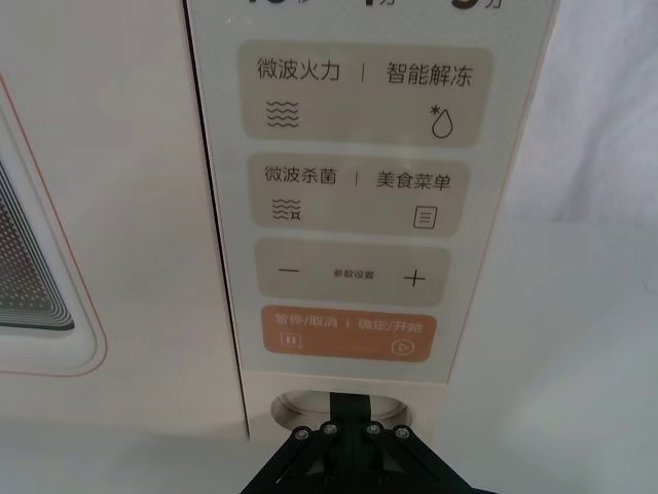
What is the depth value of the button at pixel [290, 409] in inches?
As far as I can tell, the button at pixel [290, 409] is 6.9 inches from the camera.

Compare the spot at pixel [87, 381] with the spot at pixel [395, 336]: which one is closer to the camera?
Comparing the spot at pixel [87, 381] with the spot at pixel [395, 336], the nearer to the camera is the spot at pixel [395, 336].

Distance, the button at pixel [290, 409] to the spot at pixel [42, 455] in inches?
Between the button at pixel [290, 409] and the spot at pixel [42, 455], the distance is 4.8 inches.

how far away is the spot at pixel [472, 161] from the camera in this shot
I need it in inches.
The range from the camera to the spot at pixel [472, 161] is 4.1 inches.

